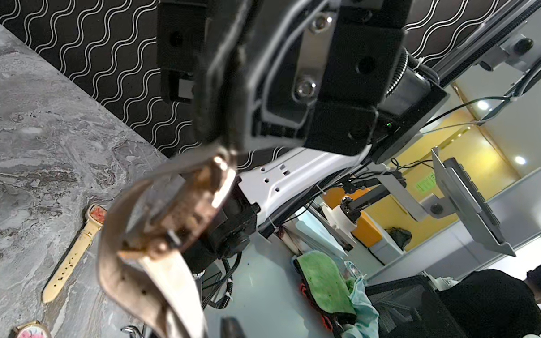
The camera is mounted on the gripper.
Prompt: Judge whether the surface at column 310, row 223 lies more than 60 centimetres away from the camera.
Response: yes

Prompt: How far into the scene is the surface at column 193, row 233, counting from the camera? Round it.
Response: ~7 centimetres

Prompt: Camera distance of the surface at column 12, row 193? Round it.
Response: ~30 centimetres

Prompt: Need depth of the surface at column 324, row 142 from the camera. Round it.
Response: ~14 centimetres

